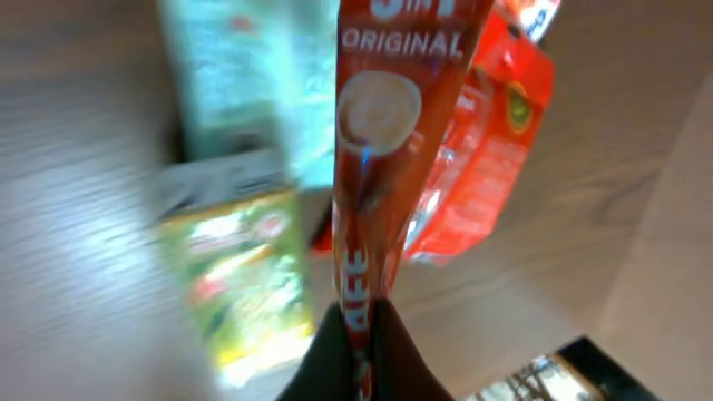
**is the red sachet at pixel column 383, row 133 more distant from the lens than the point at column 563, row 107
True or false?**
false

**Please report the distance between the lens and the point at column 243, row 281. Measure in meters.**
~0.166 meters

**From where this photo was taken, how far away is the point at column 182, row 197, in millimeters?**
~141 millimeters

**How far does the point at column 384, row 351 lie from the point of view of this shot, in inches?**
~2.5 inches

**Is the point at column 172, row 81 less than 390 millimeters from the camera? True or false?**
true

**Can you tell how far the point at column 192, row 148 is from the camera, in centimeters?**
~17.1 centimeters

